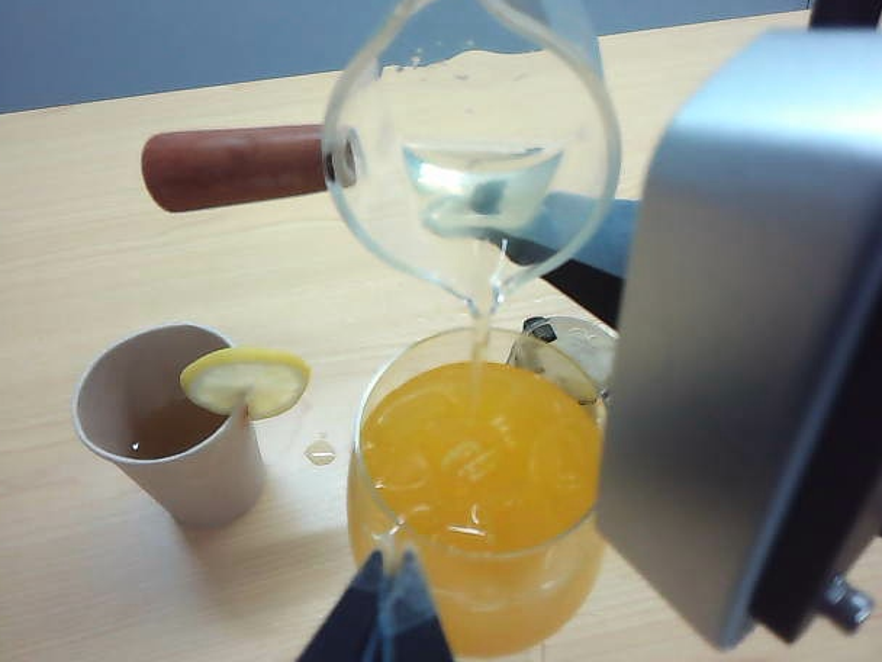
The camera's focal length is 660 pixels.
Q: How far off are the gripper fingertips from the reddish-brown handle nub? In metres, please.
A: 0.104 m.
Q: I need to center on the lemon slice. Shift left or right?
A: That's left.
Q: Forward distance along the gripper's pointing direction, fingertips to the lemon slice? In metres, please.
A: 0.173 m forward.
